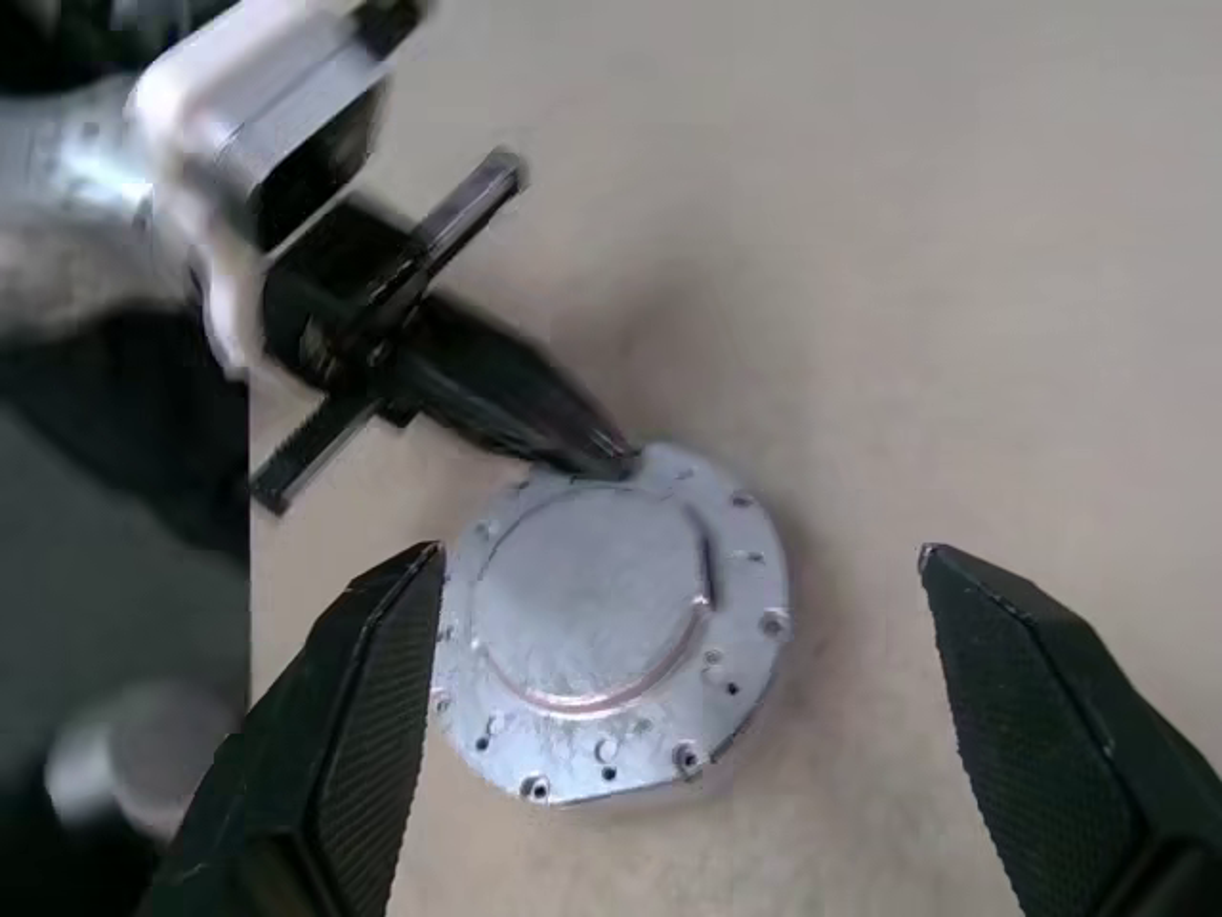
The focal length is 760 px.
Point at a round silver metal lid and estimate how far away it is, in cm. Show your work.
Pixel: (613, 635)
Endpoints: (583, 480), (634, 791)
Size in the image = sqrt((634 - 583)^2 + (791 - 480)^2) = 315 px
Actual size ≈ 7.0 cm
Depth = focal length * actual size / size in the image = 760 * 7.0 / 315 = 16.9 cm
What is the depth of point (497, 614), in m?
0.173
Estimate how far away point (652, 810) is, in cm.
17.8
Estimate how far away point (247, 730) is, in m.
0.068
